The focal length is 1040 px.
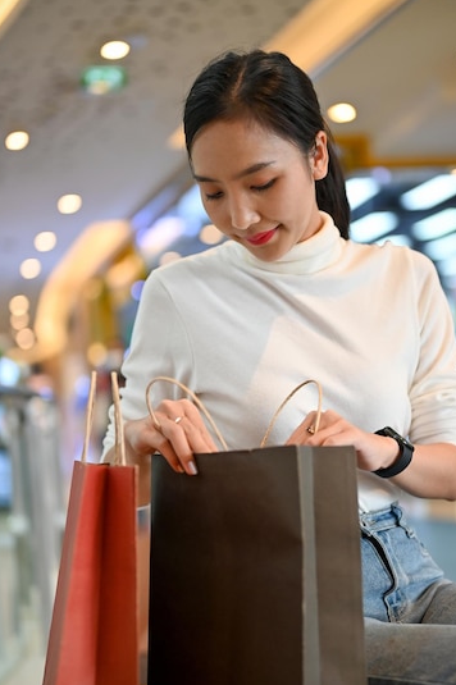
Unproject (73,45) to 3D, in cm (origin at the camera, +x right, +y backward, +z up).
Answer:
(-59, -402, 114)

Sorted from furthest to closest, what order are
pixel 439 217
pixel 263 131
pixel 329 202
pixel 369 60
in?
pixel 439 217 > pixel 369 60 > pixel 329 202 > pixel 263 131

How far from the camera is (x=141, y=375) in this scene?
149 cm

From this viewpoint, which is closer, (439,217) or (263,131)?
(263,131)

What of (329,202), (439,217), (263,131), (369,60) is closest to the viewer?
(263,131)

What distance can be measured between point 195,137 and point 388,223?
559 cm

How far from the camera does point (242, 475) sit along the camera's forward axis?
1015 millimetres

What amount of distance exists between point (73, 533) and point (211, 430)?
42 centimetres

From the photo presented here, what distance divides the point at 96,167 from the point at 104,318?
5.62 meters

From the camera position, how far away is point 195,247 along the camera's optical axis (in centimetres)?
777

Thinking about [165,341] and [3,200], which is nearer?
[165,341]

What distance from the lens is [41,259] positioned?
733 centimetres

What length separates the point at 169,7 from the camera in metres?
3.87

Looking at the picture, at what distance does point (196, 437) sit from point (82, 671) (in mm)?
266

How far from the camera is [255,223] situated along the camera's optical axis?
4.39 ft

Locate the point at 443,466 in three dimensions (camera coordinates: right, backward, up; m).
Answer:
(0.28, -1.35, -0.16)

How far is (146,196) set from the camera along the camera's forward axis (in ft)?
21.1

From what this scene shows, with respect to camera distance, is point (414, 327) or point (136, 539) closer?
point (136, 539)

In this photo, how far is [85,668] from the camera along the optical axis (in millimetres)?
1012

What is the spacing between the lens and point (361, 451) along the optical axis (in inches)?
45.3

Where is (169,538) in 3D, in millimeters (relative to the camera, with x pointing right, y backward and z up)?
(-64, -1126, -213)

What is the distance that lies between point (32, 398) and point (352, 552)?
372 centimetres

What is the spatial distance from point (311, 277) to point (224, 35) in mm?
2864
